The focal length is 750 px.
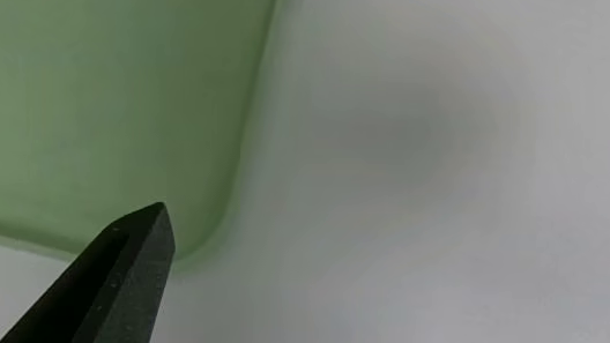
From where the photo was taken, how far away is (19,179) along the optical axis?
0.983ft

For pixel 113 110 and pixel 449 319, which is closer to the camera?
pixel 449 319

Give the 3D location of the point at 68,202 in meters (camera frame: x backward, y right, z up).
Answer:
(-0.297, -0.088, -0.013)

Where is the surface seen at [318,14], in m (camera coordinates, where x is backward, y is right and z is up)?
(-0.298, 0.006, 0.059)

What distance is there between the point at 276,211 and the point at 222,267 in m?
0.03

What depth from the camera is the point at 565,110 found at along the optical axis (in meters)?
0.28

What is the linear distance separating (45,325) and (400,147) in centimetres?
20.9

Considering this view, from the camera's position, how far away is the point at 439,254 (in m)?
0.28

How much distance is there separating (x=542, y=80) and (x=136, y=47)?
155 mm

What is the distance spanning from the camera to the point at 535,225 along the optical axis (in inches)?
11.02

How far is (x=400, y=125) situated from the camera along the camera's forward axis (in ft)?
0.95

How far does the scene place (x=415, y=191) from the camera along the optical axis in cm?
28.6

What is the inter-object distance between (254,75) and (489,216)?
104 millimetres

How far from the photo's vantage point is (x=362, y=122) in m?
0.29

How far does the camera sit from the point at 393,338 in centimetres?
28.0

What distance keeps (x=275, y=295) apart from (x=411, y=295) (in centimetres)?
5.2

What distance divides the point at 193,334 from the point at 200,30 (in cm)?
11.5

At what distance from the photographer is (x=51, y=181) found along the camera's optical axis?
29.8 centimetres

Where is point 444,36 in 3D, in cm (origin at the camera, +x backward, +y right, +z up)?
(-29.2, 5.4, 5.2)
